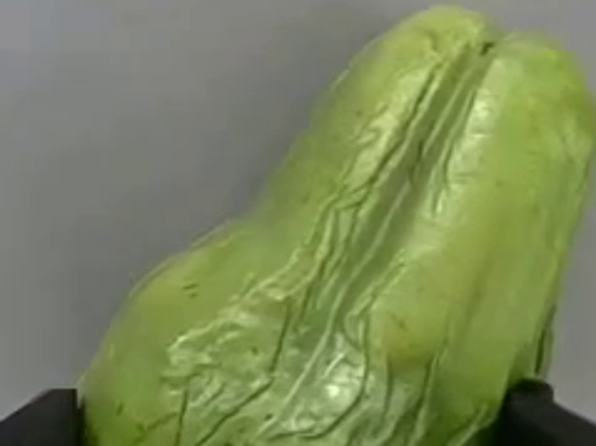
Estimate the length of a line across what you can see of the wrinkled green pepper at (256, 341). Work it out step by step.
True size ≈ 5.0 cm
Edge pixels: (124, 302), (496, 412)
Size in pixels = sqrt((496 - 124)^2 + (412 - 302)^2) = 388 px
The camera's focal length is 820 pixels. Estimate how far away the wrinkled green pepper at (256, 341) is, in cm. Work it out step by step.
Distance from the camera = focal length * true size / size in pixels = 820 * 5.0 / 388 = 10.6 cm
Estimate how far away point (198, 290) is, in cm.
10.3
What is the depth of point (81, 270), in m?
0.175
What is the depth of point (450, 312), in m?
0.098
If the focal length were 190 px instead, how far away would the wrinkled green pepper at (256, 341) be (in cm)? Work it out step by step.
Distance from the camera = focal length * true size / size in pixels = 190 * 5.0 / 388 = 2.4 cm
